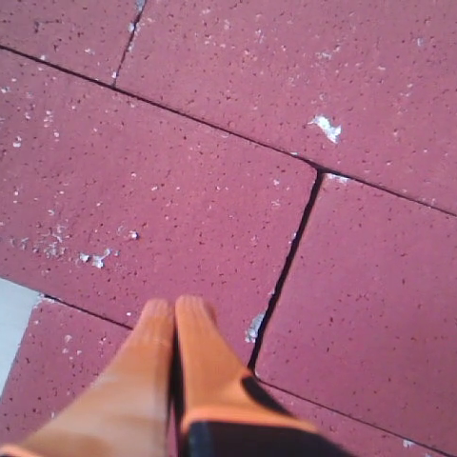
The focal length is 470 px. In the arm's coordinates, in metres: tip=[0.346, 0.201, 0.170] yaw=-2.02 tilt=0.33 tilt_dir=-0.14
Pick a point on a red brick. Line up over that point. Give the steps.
Red brick: at (106, 166)
Going straight down, the gripper lands at: (199, 256)
Error right in the picture ≈ -0.053 m
Error up in the picture ≈ 0.048 m
Picture right, in the arm's axes = (cos(yaw), sin(yaw)) = (cos(-2.02), sin(-2.02)) = (-0.434, -0.901)
Picture up, in the arm's axes = (-sin(yaw), cos(yaw)) = (0.901, -0.434)
Move = error right × picture right + error up × picture up = -0.053 × (-0.434, -0.901) + 0.048 × (0.901, -0.434) = (0.066, 0.027) m
Target = tip + move = (0.346, 0.201) + (0.066, 0.027) = (0.412, 0.228) m
Distance to move = √(0.066² + 0.027²) = 0.071 m
Lined up before the move (within 0.02 m)? 0.071 ≥ 0.02, so no
